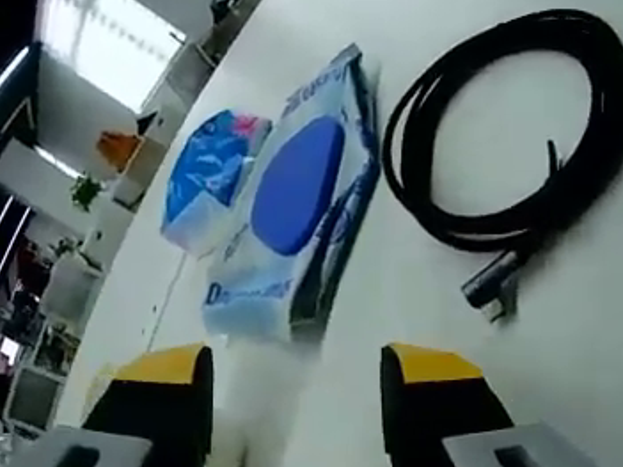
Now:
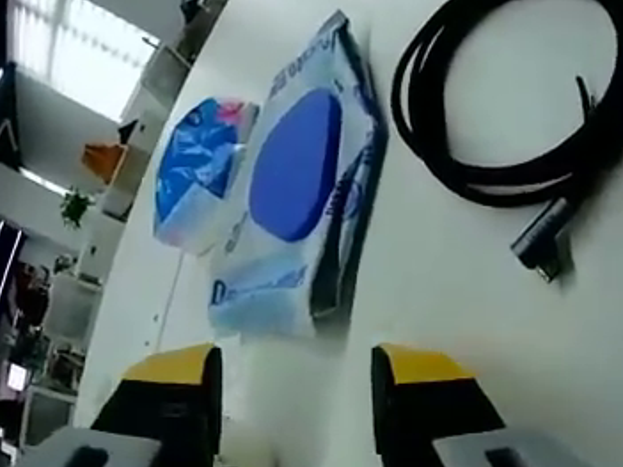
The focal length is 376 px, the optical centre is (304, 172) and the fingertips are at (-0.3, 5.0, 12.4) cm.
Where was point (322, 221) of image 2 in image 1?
[312, 240]
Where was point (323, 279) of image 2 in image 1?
[304, 293]
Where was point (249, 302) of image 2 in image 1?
[239, 306]
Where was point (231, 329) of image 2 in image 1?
[221, 329]
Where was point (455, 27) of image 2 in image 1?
[452, 76]
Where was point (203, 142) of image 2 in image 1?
[215, 152]
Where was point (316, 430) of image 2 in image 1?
[286, 425]
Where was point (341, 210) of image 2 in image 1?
[329, 233]
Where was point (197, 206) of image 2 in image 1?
[204, 212]
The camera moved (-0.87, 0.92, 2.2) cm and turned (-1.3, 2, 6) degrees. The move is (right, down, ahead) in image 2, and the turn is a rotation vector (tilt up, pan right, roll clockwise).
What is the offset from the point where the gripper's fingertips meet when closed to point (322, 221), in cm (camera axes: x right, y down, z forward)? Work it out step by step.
Match in image 1: (312, 240)
Lens distortion: small
Corrected for the turn = (312, 240) rotated by (1.3, -2, -6) degrees = (305, 231)
Parallax in x = 305 - 322 = -17 px
Pixels from centre = 305 - 304 = 1 px
Depth = (focal length * move right - pixels from centre * move ahead) / parallax = (376 * (-0.87) - 1 * 2.2) / (-17) = (-327.12 - 2.2) / (-17) = -329.32 / (-17) = 19.4 cm
Right of the camera = (x - centre x) * depth / focal length = (322 - 304) * 19.4 / 376 = 0.9 cm
Down from the camera = (y - centre y) * depth / focal length = (221 - 172) * 19.4 / 376 = 2.5 cm
Offset = (right, down, depth) - fingertips = (0.9, 2.5, 19.4) - (-0.3, 5.0, 12.4) = (1.2, -2.5, 7.0) cm
Would closing now pinch that exact spot? no
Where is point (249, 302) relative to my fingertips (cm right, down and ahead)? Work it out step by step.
Match in image 1: (239, 306)
Lens distortion: small
Corrected for the turn = (239, 306) rotated by (1.3, -2, -6) degrees = (240, 304)
Parallax in x = 240 - 249 = -9 px, too small to triangulate
Estimated depth ~ 20.5 cm
Right of the camera ~ -3.1 cm
Down from the camera ~ 7.4 cm
Offset = (right, down, depth) - fingertips = (-3.1, 7.4, 20.5) - (-0.3, 5.0, 12.4) = (-2.8, 2.4, 8.1) cm
Would closing now pinch that exact spot? no
